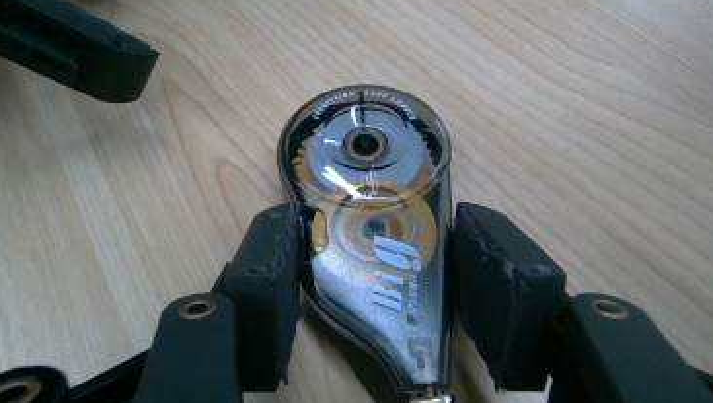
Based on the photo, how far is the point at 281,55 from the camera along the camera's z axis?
16.6 cm

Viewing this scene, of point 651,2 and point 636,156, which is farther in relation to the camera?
point 651,2

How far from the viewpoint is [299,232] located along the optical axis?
90mm

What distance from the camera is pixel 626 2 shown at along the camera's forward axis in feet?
0.55

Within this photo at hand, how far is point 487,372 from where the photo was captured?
99mm

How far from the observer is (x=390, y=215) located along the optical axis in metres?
0.09

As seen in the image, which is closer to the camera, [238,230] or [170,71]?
[238,230]

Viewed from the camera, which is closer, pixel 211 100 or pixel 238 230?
pixel 238 230

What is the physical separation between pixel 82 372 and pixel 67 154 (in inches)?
3.15

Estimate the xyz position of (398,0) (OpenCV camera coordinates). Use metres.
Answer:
(0.017, -0.083, 0.179)

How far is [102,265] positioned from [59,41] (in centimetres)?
6.6

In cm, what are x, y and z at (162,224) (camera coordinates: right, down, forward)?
(-6.0, 0.7, 12.8)

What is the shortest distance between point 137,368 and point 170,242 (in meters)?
0.07

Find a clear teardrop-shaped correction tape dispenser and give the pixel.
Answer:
(373,213)

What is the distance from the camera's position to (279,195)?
13.1 centimetres

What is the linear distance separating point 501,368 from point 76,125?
163 mm

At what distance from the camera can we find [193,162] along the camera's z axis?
0.460 feet

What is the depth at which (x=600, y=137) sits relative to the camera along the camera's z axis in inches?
5.29
